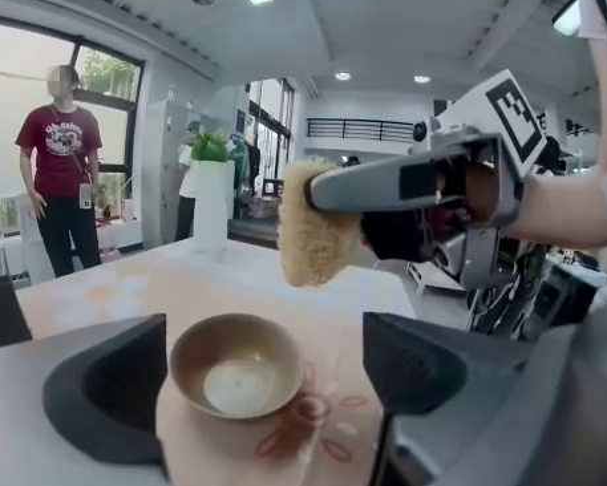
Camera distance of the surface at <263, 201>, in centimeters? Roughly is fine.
The surface at <263, 201> has a depth from the camera of 339 cm.
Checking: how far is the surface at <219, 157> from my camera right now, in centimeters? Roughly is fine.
The surface at <219, 157> has a depth from the camera of 40 cm.
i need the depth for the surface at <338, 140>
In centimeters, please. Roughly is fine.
The camera sees the surface at <338, 140> at a depth of 554 cm.
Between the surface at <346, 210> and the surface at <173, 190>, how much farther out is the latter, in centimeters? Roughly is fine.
The additional distance from the camera to the surface at <173, 190>, beyond the surface at <346, 210>, is 178 cm.
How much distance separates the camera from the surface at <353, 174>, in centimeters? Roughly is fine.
The surface at <353, 174> appears at a camera distance of 11 cm.
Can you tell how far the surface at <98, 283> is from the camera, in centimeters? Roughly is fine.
The surface at <98, 283> has a depth from the camera of 24 cm.
